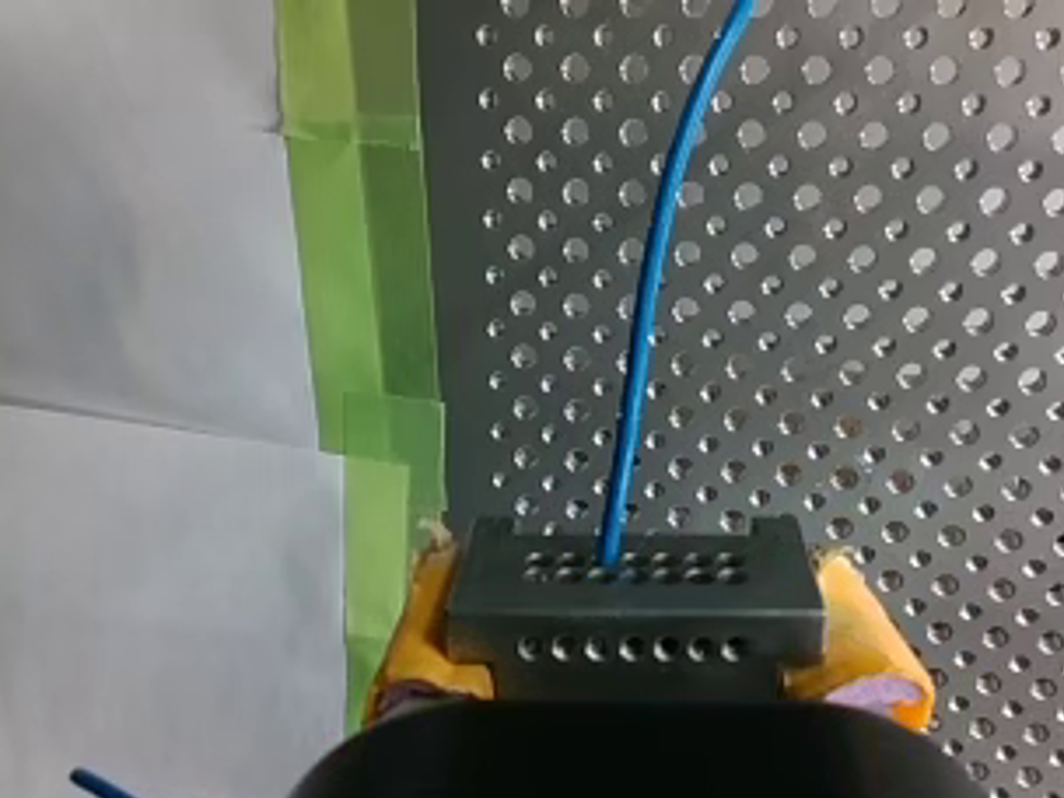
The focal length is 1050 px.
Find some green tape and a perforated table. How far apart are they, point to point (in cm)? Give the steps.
Green tape: at (369, 264), depth ≈ 38.9 cm
Perforated table: at (1006, 351), depth ≈ 36.7 cm
Gap in the image plane ≈ 22.9 cm
Depth gap = 38.9 - 36.7 = 2.2 cm
Straight-line distance = √(gap in the image plane² + depth gap²) = √(22.9² + 2.2²) = 23.0 cm
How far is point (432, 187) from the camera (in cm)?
37.5
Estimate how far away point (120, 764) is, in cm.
51.0
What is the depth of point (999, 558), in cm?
38.9
